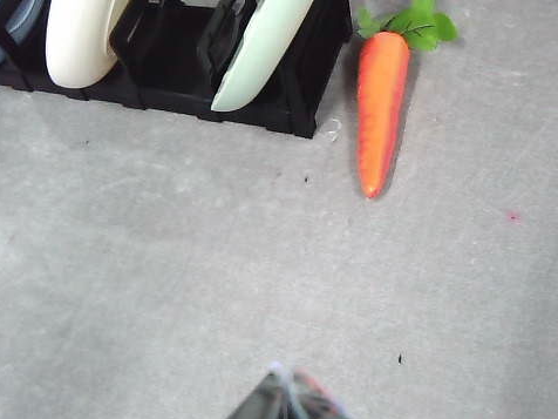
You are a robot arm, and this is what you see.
how far forward along the gripper's axis is the carrot relative to the finger tips
Report lengths in cm. Answer in a sentence.
=> The approach-axis offset between the TCP and the carrot is 31.1 centimetres.
Relative to the gripper, how far over to the left or right is the carrot in cm? Answer in a sentence.
=> The lateral move that lines the hand up with the carrot is 7.3 centimetres to the right.
Are the gripper and the green plate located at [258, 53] aligned to within 4 centimetres? (yes/no)
=> no
How much more forward travel do the fingers need to be level with the green plate in cm? Answer in a sentence.
=> The gripper's remaining advance to be level with the green plate is 26.0 centimetres.
